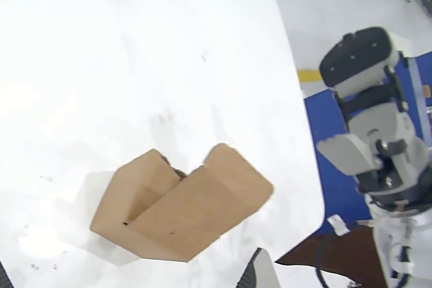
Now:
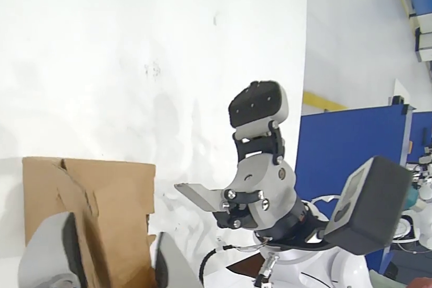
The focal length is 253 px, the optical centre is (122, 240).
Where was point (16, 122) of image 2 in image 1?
[80, 191]
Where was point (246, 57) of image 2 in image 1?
[239, 76]
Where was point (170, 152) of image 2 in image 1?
hidden
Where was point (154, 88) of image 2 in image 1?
[171, 130]
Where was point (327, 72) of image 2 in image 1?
[317, 47]
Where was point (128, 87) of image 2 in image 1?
[152, 137]
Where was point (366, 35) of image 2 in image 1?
out of view
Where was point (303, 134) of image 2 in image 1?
[313, 115]
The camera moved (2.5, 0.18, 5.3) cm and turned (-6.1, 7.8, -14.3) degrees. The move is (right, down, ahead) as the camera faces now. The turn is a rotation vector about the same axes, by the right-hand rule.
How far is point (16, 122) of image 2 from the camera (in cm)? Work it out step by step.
Match in image 1: (80, 191)
Lens distortion: small
With the camera's turn undone = (80, 191) rotated by (6.1, -7.8, 14.3) degrees = (60, 147)
Disparity in x = 60 - 16 = 44 px
Pixels from centre = 60 - 122 = -62 px
Depth = (focal length · move right - pixels from centre · move ahead) / disparity = (253 · 2.5 - (-62) · 5.3) / 44 = (632.5 - (-328.6)) / 44 = 961.1 / 44 = 21.8 cm
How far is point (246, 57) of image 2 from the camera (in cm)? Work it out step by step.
Match in image 1: (239, 76)
Lens distortion: too large to triangulate
Depth by eye ≈ 36.8 cm
